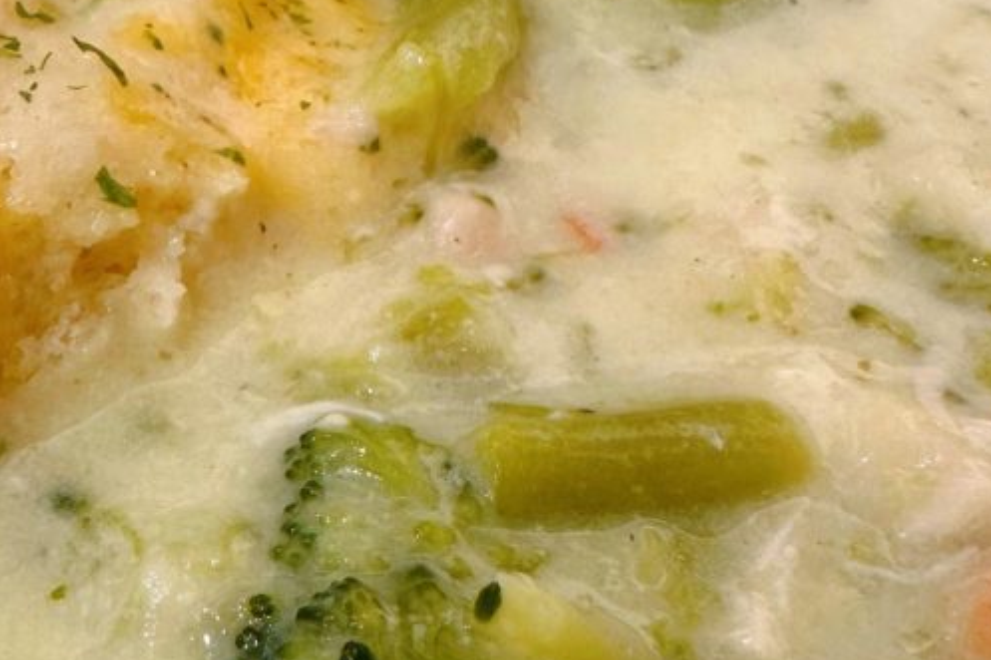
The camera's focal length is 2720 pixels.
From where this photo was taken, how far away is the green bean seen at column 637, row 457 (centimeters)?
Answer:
around 17.9 cm
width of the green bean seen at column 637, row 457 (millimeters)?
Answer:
around 7 mm
